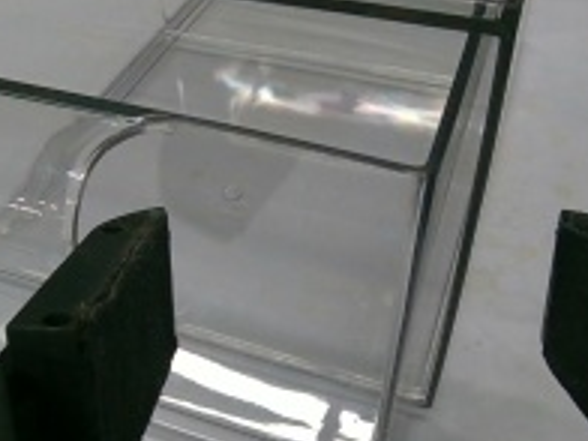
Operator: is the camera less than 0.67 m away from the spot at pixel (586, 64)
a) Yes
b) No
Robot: a
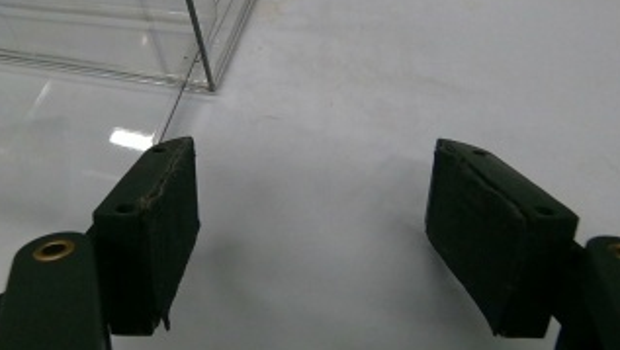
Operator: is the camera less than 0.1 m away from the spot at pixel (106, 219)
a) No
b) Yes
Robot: b
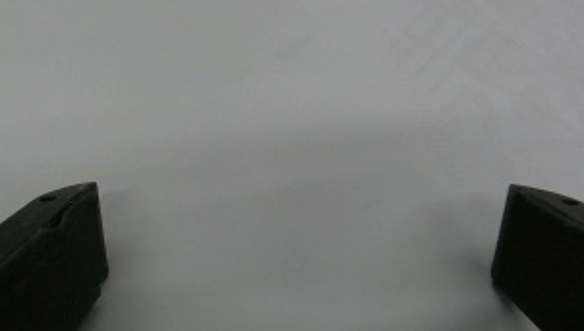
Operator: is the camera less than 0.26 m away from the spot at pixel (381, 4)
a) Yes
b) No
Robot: a
